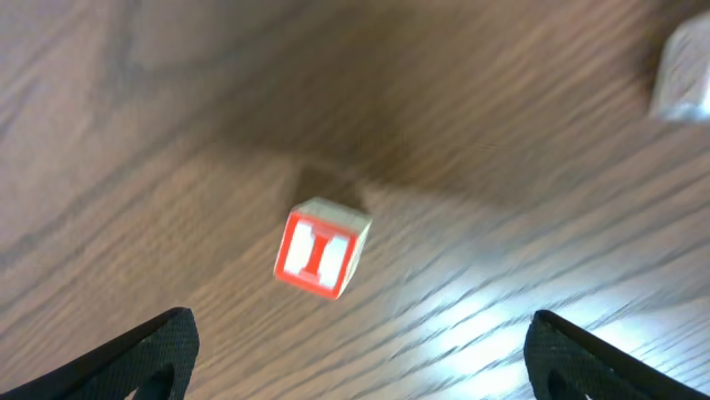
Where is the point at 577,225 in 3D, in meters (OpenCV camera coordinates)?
(0.094, 0.011, 0.154)

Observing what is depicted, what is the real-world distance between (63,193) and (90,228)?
0.99 inches

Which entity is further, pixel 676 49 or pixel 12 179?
pixel 12 179

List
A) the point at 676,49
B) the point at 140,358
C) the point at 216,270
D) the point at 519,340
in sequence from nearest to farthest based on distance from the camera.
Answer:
the point at 140,358, the point at 676,49, the point at 519,340, the point at 216,270

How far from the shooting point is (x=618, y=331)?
157 millimetres

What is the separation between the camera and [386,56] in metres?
0.16

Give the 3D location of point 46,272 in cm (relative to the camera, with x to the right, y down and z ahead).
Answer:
(-18.6, 4.3, 21.3)

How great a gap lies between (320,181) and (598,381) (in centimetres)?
13.1

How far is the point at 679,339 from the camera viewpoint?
0.500 ft

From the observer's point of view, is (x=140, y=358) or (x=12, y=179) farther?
(x=12, y=179)

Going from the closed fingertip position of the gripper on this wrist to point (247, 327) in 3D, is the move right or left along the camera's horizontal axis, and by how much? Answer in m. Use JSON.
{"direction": "left", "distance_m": 0.058}

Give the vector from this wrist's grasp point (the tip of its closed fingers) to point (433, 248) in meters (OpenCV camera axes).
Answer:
(0.036, -0.012, 0.072)

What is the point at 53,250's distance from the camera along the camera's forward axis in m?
0.21

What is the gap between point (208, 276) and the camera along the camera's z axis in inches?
7.55

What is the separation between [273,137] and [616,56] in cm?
15.0

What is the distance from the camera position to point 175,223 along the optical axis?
0.628ft

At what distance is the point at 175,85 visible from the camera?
7.12 inches

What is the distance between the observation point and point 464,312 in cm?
16.8

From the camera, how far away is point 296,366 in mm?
189

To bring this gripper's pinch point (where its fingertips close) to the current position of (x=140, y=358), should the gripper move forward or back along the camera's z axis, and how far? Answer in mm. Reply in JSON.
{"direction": "back", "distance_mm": 23}

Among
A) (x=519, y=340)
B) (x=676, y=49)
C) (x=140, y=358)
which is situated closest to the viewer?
(x=140, y=358)

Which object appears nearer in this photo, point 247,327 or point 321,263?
point 321,263

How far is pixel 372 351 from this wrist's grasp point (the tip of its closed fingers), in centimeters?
9.4

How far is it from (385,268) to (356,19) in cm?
11.4

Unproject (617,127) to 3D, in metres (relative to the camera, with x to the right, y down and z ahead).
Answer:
(0.106, -0.030, 0.146)

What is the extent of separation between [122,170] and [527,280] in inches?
8.37

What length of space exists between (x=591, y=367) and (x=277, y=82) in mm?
158
